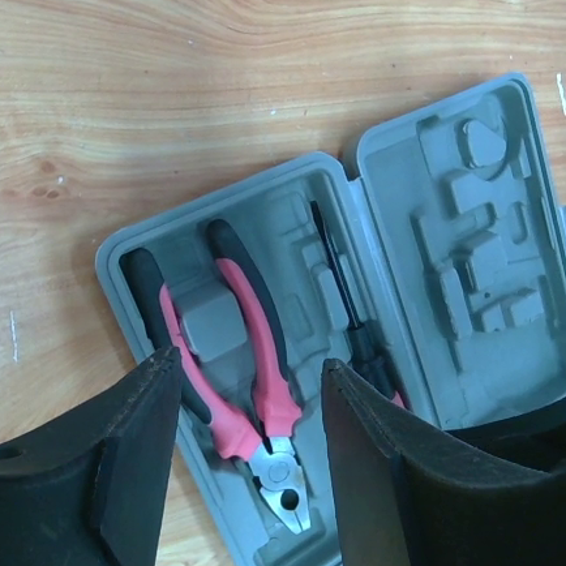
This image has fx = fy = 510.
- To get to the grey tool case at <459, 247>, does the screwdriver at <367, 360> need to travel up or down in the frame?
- up
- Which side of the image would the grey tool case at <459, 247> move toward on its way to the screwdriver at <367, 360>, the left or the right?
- left
